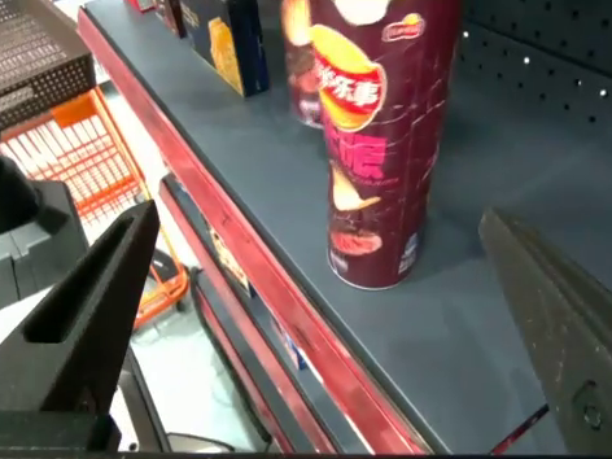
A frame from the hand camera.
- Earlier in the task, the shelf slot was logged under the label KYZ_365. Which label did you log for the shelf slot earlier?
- The shelf slot was logged under the label KYZ_365.
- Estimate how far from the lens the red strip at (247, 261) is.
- 368 millimeters.
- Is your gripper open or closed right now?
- The gripper is open, with its two fingers spread apart.
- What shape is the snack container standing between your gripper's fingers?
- It is a tall cylinder.
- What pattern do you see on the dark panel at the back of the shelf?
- The back panel has rows of small round holes.
